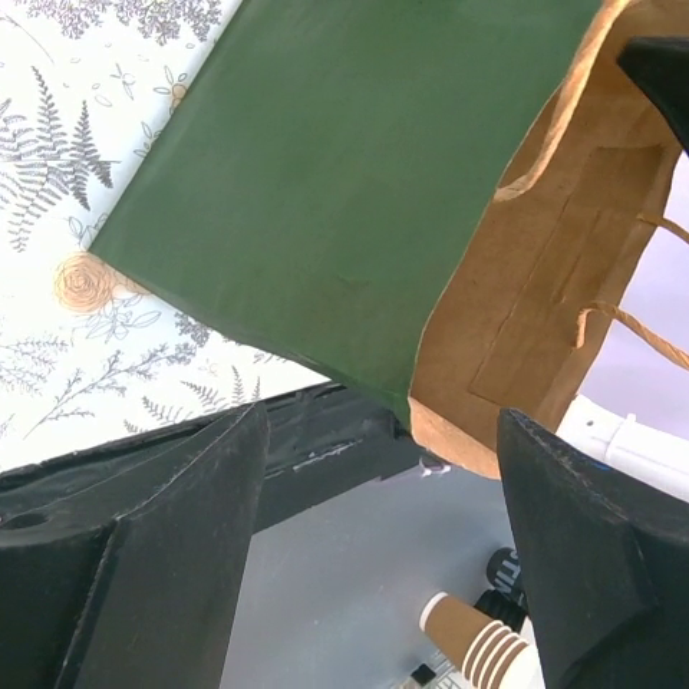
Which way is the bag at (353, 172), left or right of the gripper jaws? Horizontally, the bag at (353, 172) is offset from the gripper to the left.
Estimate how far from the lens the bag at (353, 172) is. In camera coordinates, the bag at (353, 172) has a depth of 0.204 metres.
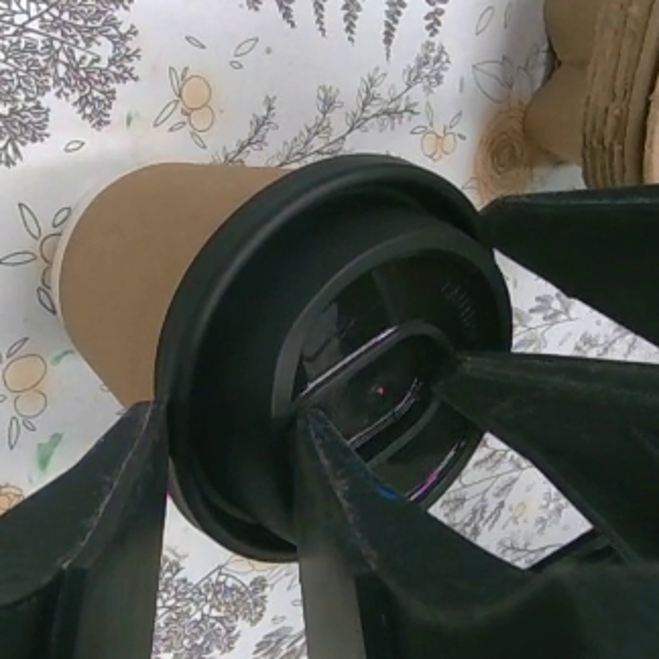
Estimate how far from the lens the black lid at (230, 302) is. In camera coordinates, the black lid at (230, 302) has a depth of 0.142 metres.
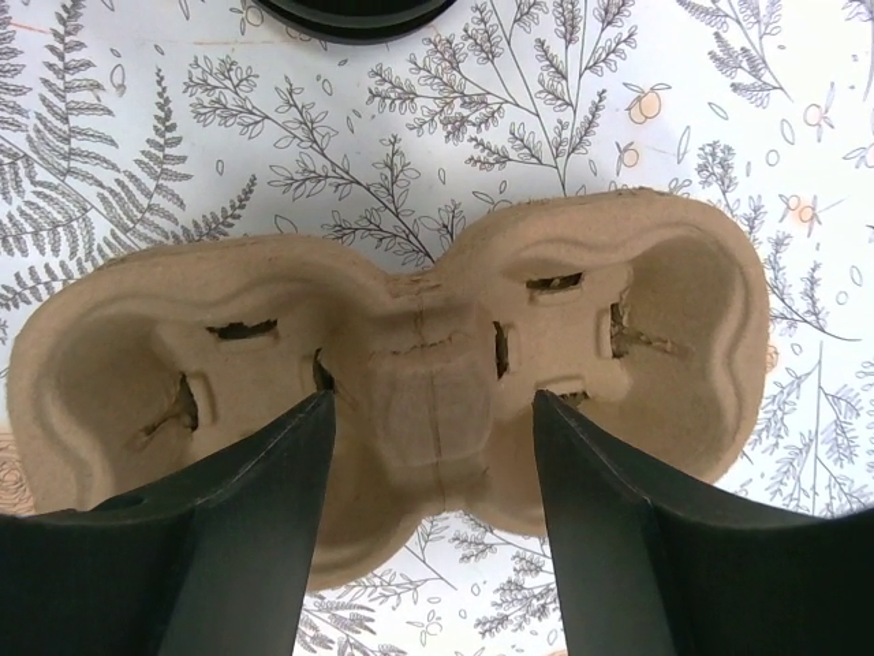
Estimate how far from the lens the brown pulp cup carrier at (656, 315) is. In camera coordinates, the brown pulp cup carrier at (656, 315) has a depth of 0.181 metres.
